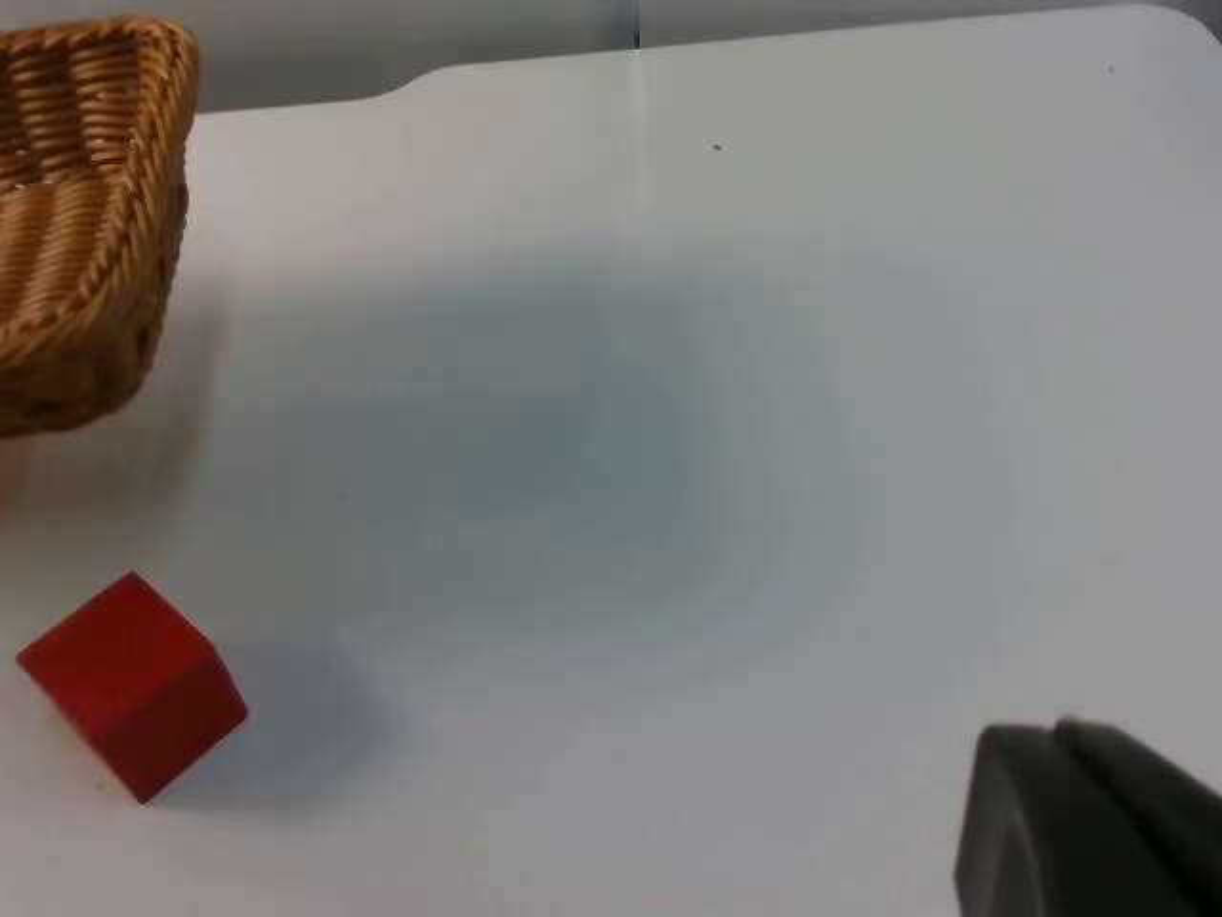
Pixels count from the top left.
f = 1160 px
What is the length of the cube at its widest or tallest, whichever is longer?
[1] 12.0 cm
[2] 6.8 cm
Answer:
2
